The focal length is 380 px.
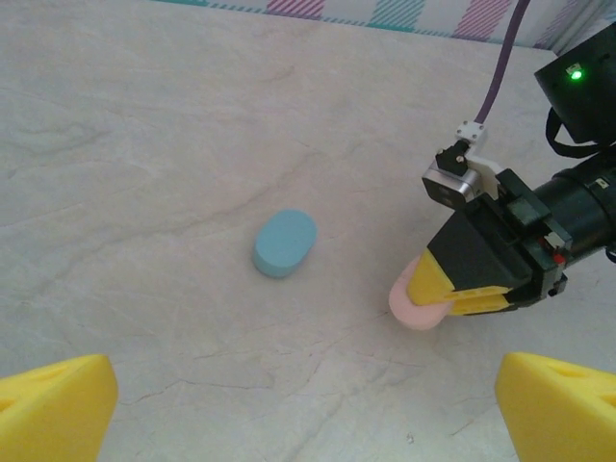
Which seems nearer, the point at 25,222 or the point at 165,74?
the point at 25,222

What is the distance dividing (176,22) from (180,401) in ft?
1.439

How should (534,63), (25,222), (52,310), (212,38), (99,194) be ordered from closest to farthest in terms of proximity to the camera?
(52,310) < (25,222) < (99,194) < (212,38) < (534,63)

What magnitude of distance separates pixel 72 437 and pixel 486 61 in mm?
738

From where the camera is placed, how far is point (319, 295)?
12.12 inches

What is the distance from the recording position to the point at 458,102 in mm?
532

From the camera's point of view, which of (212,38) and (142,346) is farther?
(212,38)

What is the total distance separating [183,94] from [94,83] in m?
0.085

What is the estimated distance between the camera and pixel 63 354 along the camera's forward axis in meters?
0.237

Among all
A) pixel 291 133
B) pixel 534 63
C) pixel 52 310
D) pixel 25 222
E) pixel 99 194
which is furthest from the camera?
pixel 534 63

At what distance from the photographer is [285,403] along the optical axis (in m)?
0.256

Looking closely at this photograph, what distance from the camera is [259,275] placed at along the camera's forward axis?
30.3 cm

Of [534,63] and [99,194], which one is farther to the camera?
[534,63]

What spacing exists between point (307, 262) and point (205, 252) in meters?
0.085

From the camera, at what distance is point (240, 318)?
0.921 ft

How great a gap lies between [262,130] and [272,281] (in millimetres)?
174

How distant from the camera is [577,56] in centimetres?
22.9

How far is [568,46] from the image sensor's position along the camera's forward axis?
0.745 m

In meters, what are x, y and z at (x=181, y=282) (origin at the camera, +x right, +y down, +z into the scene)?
(-0.091, 0.038, 0.284)

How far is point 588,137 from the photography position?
244 mm

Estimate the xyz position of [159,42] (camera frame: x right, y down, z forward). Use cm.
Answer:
(-16.6, -22.0, 43.4)

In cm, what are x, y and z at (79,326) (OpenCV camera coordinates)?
(-14.8, 6.3, 24.9)

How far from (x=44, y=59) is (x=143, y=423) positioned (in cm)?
36.0
